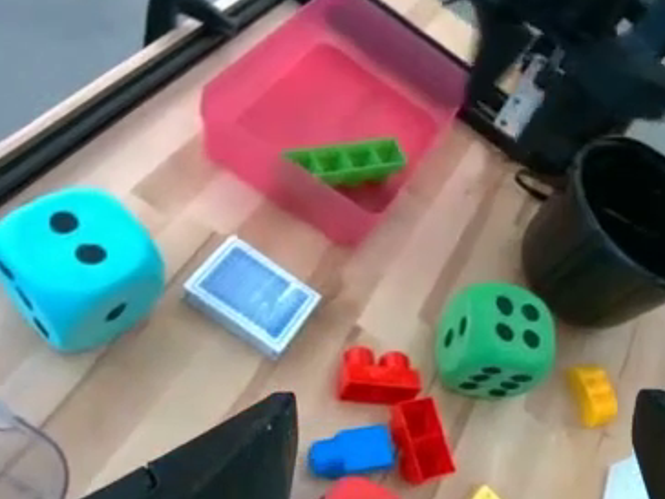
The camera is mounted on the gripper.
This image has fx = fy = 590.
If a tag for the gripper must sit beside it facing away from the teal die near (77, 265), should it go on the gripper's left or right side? Right
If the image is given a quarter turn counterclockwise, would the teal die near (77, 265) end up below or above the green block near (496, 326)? Below
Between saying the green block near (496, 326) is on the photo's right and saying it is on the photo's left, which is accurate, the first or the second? The first
